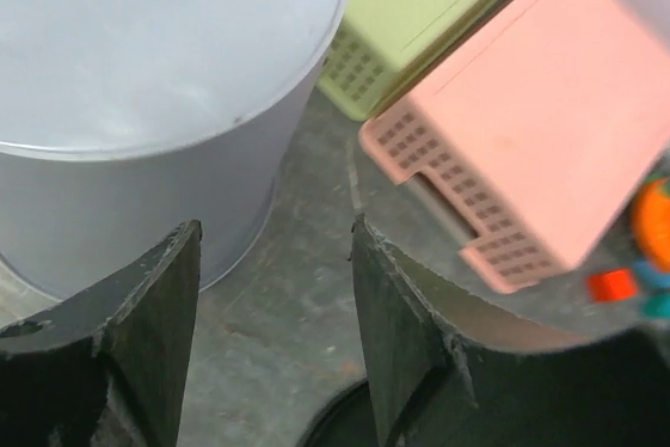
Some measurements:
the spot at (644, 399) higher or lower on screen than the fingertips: Lower
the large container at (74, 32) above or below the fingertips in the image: Above
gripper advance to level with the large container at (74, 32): 0.058 m
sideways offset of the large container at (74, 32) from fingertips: Left 0.065 m
